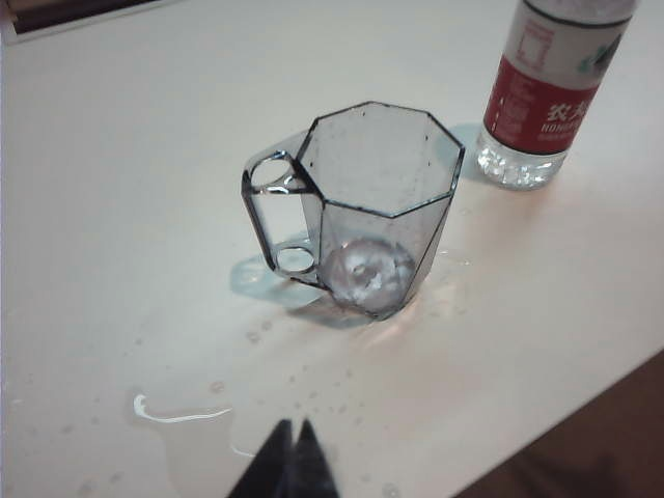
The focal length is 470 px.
<question>Is the bottle less than 5.5 inches from the gripper's fingertips?</question>
<answer>No</answer>
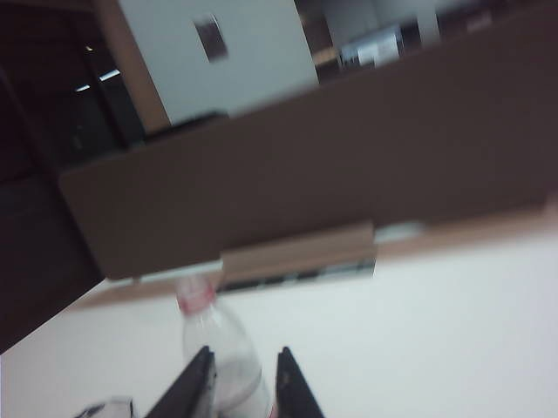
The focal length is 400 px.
<question>Is the distant bottle at column 219, row 344 less than 6 inches from the gripper's fingertips?</question>
<answer>No</answer>
